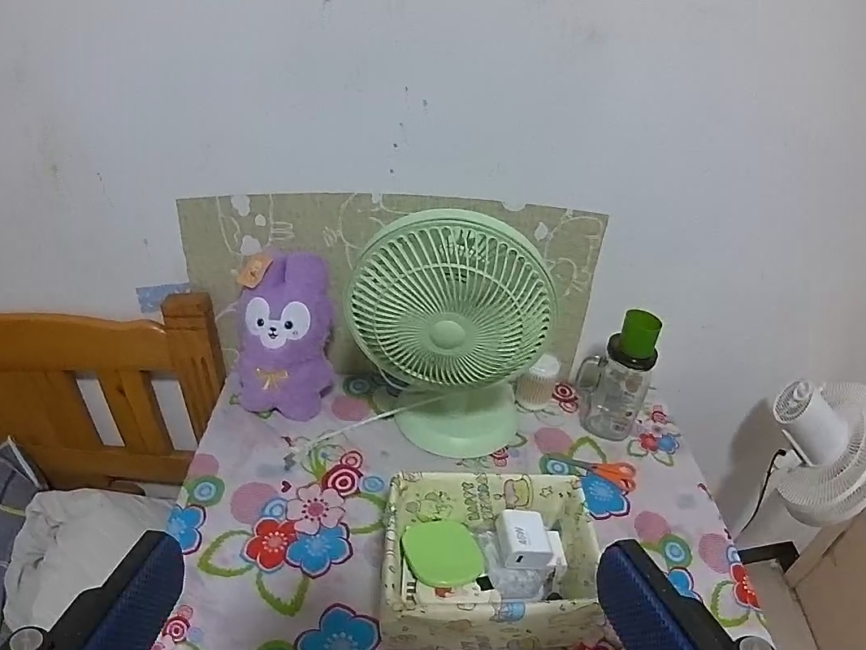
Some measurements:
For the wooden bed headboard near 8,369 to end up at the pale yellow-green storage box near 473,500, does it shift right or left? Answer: right
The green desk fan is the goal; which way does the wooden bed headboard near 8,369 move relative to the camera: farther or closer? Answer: closer
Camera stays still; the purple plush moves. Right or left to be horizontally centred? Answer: right
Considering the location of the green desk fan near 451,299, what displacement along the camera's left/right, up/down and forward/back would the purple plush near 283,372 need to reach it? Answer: right: 19.8 centimeters, then up: 6.1 centimeters, then back: 19.4 centimeters
